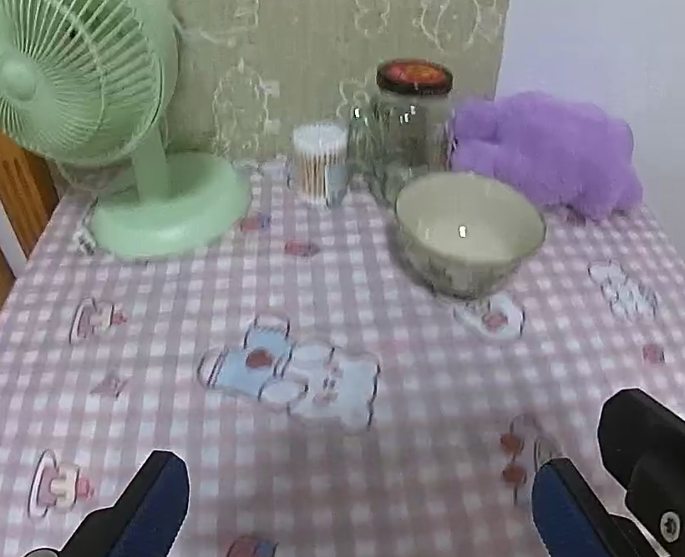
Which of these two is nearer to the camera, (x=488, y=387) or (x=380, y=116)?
(x=488, y=387)

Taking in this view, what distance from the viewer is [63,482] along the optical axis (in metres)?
0.303

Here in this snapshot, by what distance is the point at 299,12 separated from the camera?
488 mm

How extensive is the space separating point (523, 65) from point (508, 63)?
0.060 ft

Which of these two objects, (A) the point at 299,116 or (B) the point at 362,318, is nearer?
(B) the point at 362,318

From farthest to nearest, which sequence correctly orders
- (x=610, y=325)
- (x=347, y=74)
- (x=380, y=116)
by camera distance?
(x=347, y=74) → (x=380, y=116) → (x=610, y=325)

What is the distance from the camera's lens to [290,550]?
0.918ft

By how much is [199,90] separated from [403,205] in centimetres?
29.0

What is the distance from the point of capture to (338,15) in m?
0.492

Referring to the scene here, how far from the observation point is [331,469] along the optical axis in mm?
321

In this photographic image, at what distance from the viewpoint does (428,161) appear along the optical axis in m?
0.492

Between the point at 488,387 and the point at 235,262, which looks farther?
the point at 235,262

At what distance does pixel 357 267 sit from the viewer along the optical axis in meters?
0.464

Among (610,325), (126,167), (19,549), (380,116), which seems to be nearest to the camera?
(19,549)

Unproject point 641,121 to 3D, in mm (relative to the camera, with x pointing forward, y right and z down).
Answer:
(564, 383, -212)

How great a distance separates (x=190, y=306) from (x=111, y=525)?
0.357 metres

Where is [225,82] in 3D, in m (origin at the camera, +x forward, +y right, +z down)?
(0.540, -0.131, -0.222)

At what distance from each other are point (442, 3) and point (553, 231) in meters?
0.271

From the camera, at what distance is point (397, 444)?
0.336m

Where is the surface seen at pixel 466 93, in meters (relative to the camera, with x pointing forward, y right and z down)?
(0.553, 0.140, -0.214)

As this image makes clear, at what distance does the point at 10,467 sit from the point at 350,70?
1.648 feet

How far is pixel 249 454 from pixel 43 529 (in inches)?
6.28

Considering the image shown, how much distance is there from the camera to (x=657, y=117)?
55.7 centimetres
